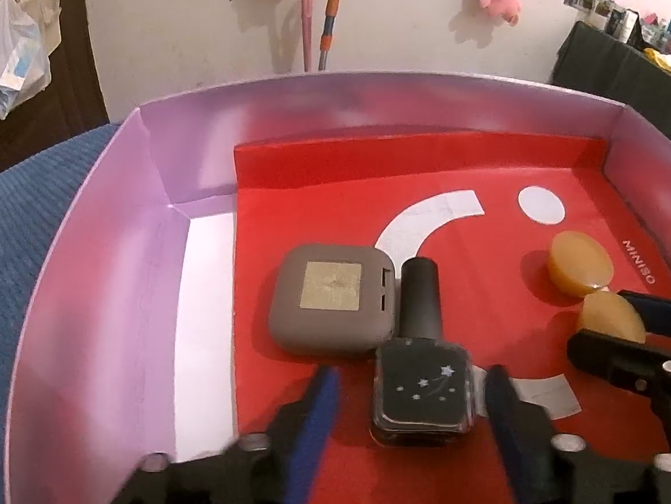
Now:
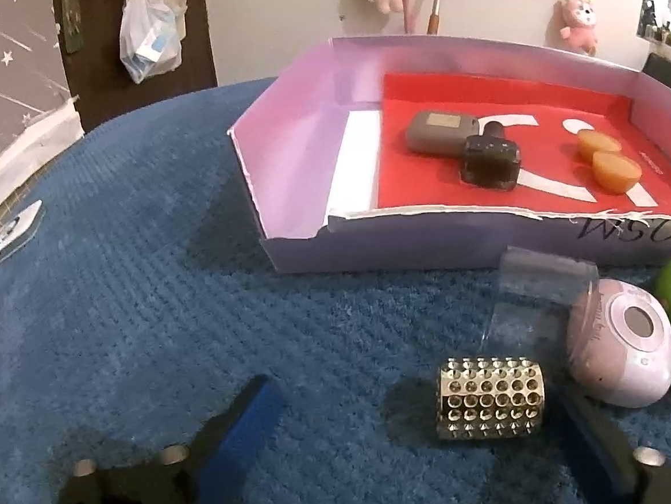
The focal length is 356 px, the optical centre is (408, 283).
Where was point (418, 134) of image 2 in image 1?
[289, 329]
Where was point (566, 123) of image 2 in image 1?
[523, 200]
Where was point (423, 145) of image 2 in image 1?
[301, 344]
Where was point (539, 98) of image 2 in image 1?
[483, 156]
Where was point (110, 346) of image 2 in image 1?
out of view
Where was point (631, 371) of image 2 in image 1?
out of view
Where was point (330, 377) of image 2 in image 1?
out of view
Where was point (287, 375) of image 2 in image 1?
out of view
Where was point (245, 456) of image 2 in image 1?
on the gripper
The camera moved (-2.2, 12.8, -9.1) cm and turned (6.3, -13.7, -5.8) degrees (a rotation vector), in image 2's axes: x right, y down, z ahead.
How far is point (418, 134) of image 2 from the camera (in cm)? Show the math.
Match in image 1: (289, 329)
Lens distortion: too large to triangulate
Depth by eye ≈ 22.1 cm
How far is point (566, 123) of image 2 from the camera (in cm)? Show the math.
Match in image 1: (523, 200)
Lens distortion: too large to triangulate
Depth by eye ≈ 28.4 cm
